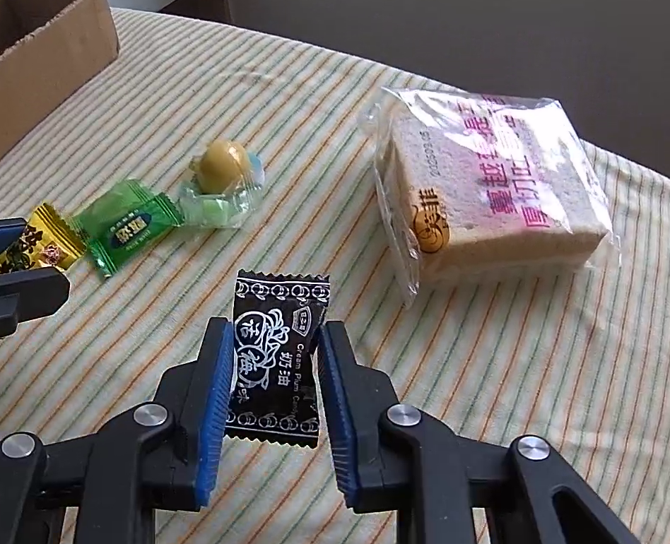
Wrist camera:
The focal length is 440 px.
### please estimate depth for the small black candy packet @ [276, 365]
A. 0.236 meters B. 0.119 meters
B

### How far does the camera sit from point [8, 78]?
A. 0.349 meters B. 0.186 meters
B

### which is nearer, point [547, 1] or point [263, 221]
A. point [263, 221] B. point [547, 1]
A

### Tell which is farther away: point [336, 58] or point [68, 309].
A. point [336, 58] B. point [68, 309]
A

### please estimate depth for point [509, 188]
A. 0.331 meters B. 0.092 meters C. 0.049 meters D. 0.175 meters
D

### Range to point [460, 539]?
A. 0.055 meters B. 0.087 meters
A

